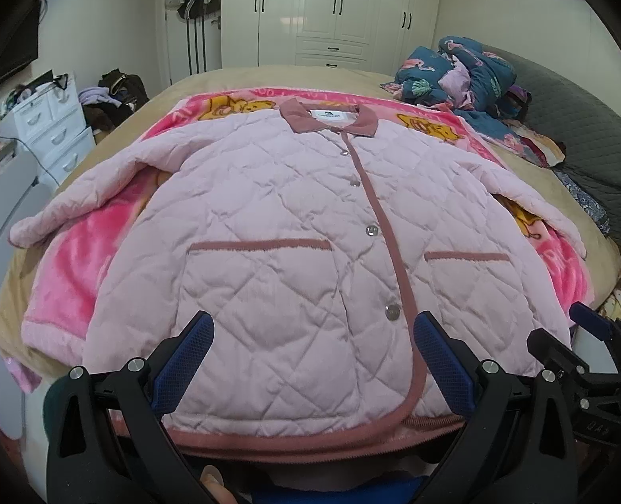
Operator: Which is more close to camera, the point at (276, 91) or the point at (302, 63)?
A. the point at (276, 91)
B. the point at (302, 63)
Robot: A.
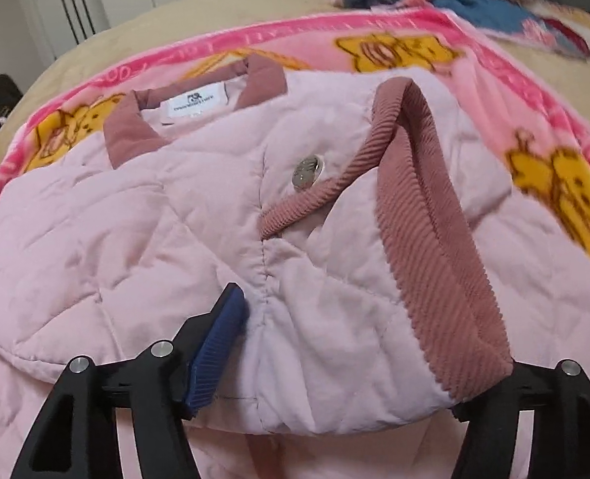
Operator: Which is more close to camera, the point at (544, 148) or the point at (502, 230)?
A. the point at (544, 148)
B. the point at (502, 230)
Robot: B.
